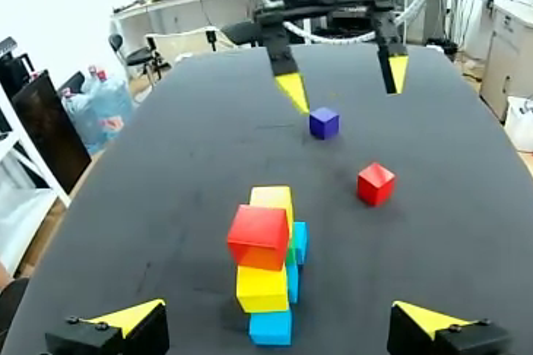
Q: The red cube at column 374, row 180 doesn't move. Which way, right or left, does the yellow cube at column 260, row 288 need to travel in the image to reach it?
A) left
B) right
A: B) right
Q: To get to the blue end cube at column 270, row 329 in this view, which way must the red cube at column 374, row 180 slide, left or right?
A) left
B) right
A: A) left
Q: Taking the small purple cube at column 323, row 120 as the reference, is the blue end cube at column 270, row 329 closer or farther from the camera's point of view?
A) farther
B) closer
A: B) closer
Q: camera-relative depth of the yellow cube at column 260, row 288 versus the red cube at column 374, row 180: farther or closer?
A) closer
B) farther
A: A) closer
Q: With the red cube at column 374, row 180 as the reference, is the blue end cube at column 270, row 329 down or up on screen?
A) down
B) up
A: A) down
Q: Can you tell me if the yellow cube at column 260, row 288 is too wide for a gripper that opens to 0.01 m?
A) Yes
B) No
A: A) Yes
